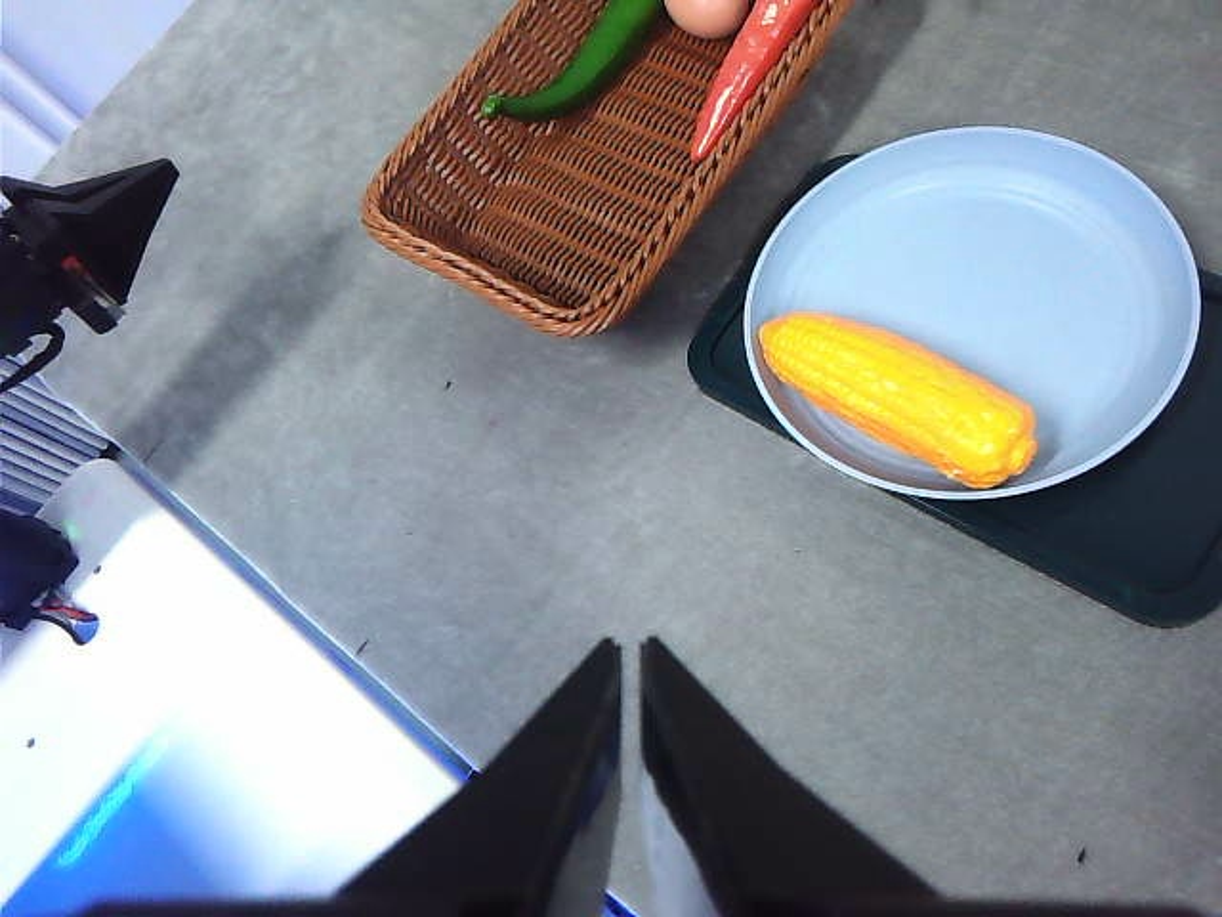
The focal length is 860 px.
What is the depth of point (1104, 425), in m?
0.380
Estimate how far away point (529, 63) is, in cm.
54.5
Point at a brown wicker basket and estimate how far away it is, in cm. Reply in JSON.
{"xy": [552, 213], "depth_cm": 53.8}
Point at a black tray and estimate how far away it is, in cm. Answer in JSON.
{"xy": [1146, 554], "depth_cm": 36.5}
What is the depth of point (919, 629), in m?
0.385
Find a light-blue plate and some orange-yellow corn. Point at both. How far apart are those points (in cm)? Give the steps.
Light-blue plate: at (995, 232), depth ≈ 43.8 cm
Orange-yellow corn: at (898, 398), depth ≈ 38.0 cm
Difference in the image plane ≈ 11.1 cm
Depth difference = 43.8 - 38.0 = 5.8 cm
Straight-line distance = √(difference in the image plane² + depth difference²) = √(11.1² + 5.8²) = 12.5 cm
